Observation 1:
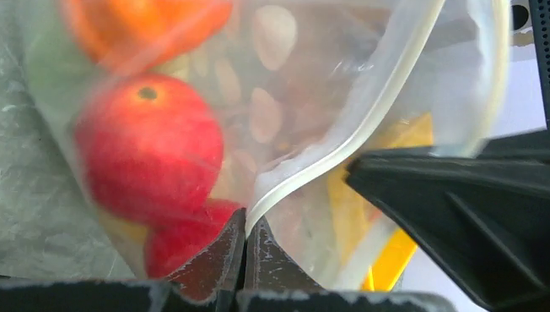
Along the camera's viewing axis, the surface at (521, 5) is 29.6 cm out.
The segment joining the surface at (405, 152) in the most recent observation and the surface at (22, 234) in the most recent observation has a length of 25.8 cm.
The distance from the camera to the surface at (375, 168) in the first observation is 13.5 cm.
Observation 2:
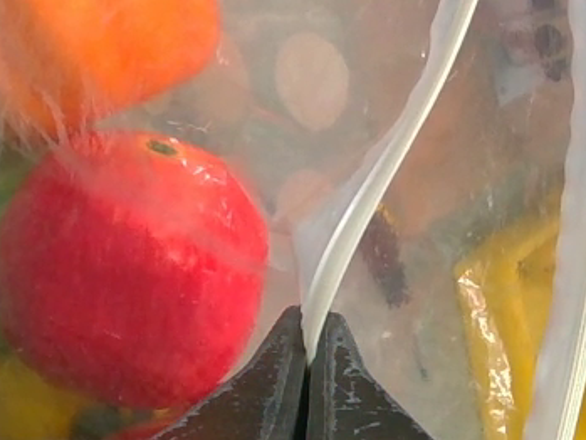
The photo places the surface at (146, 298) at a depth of 14.2 cm.
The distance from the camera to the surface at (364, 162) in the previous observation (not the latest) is 13.9 cm.
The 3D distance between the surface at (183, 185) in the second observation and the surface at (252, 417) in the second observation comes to 7.2 cm.
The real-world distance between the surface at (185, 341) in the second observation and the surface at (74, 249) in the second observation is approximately 2.9 cm.
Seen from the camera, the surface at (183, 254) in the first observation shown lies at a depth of 18.2 cm.
